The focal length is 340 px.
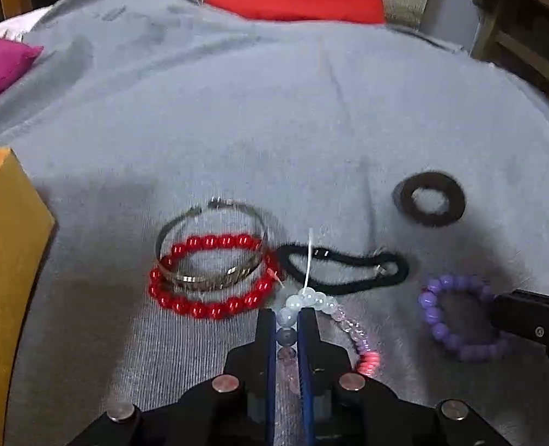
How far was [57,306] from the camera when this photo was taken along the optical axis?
153mm

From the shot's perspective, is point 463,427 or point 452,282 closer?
point 463,427

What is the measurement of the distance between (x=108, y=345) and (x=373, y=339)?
13.0cm

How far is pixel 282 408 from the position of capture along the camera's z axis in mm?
127

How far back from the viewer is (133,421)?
63mm

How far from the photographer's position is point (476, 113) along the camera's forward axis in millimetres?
321

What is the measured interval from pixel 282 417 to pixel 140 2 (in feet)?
1.84

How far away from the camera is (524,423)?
0.11 metres

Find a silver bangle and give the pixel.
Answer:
(211,239)

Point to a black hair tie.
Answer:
[345,267]

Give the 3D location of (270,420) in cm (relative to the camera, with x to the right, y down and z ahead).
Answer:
(-0.1, 4.9, 7.2)

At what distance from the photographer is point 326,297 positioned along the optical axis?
0.530 ft

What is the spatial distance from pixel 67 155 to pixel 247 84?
0.18 metres

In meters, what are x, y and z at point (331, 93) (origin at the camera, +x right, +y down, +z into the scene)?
(0.056, -0.126, 0.306)

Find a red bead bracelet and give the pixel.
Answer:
(211,272)

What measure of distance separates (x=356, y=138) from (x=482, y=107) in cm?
22.3

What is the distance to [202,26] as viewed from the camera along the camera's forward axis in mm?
422

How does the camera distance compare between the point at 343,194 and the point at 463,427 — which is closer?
the point at 463,427

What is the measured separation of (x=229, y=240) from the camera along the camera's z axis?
0.18 m

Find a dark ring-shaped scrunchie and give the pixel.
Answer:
(429, 200)

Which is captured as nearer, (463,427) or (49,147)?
(463,427)
